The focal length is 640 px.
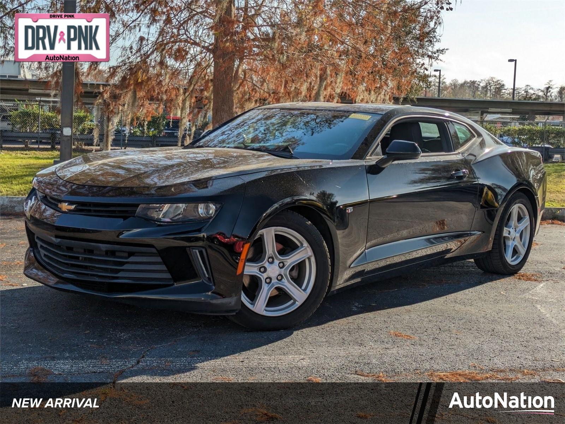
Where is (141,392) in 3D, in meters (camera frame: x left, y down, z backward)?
(0.68, 0.86, -3.06)

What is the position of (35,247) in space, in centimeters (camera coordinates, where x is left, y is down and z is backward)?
(162, 24, -420)

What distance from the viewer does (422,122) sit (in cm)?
537

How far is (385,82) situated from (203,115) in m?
4.07

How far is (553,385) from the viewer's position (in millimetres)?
3346

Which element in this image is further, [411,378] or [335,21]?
[335,21]

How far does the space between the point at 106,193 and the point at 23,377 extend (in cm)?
111

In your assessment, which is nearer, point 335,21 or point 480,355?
point 480,355

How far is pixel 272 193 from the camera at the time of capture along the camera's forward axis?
3848mm

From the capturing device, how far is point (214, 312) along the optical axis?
12.1 ft

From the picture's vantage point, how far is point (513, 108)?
56.2 metres

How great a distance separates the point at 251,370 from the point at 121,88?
9.27 m

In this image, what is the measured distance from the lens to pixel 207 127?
50.5ft

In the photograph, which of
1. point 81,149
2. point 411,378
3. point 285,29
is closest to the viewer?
point 411,378

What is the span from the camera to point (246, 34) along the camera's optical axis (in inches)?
408

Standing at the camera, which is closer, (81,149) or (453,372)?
(453,372)

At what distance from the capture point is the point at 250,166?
4.06 meters

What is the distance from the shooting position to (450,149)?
5438 millimetres

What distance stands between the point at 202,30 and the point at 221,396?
872 cm

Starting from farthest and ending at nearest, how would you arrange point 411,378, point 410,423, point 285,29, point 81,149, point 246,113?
point 81,149 > point 285,29 > point 246,113 > point 411,378 > point 410,423

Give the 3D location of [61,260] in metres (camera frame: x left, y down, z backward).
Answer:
(1.35, 0.30, -3.88)

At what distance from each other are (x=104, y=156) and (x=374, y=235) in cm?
201

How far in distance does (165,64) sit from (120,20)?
40.9 inches
